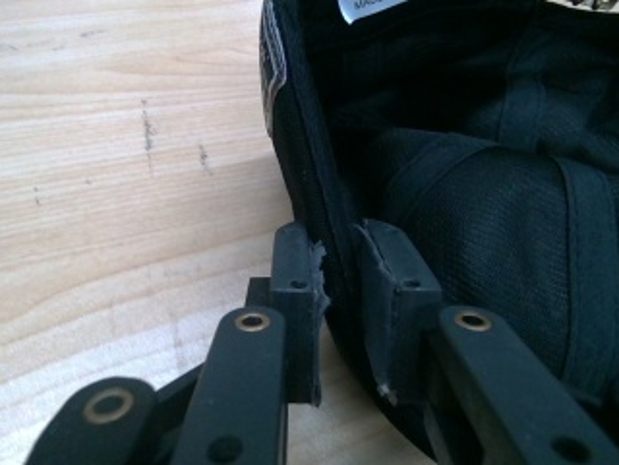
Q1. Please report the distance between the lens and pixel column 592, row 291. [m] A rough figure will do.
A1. Roughly 0.12 metres.

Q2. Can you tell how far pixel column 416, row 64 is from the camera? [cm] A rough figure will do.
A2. Roughly 16 centimetres.

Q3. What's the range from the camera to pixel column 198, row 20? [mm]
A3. Roughly 212 millimetres.

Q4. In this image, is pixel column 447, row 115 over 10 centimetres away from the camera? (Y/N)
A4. Y.

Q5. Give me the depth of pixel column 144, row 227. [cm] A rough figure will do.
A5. Roughly 15 centimetres.

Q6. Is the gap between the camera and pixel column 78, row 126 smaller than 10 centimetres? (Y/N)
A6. N.

